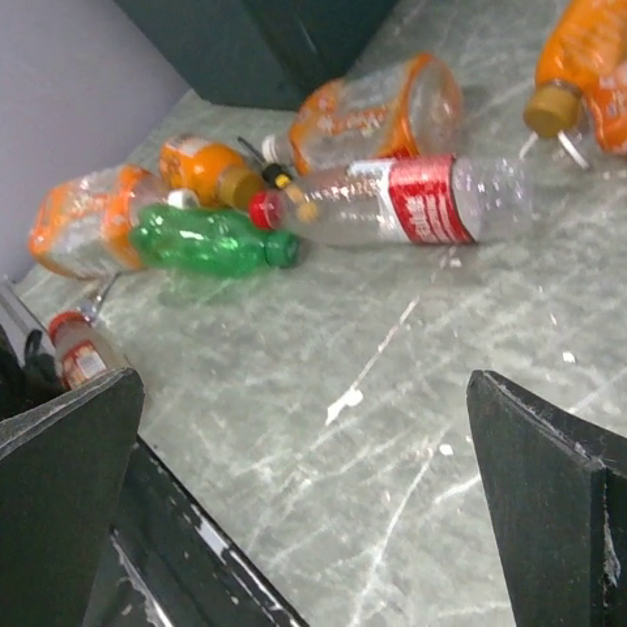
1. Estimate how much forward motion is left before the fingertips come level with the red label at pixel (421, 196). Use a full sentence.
In the gripper's forward direction, the gap from the tips to the red label at pixel (421, 196) measures 22.8 centimetres.
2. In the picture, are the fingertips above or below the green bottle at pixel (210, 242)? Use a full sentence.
In the picture, the fingertips are below the green bottle at pixel (210, 242).
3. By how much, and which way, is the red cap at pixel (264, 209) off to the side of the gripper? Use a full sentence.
Measured sideways from the fingers, the position of the red cap at pixel (264, 209) is 4.7 centimetres left.
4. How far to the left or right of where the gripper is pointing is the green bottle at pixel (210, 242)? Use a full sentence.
Seen from the wrist camera, the green bottle at pixel (210, 242) is offset from the fingertips by 9.6 centimetres left.
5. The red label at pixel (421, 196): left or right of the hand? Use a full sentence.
The side of the gripper that the red label at pixel (421, 196) is on is the right.
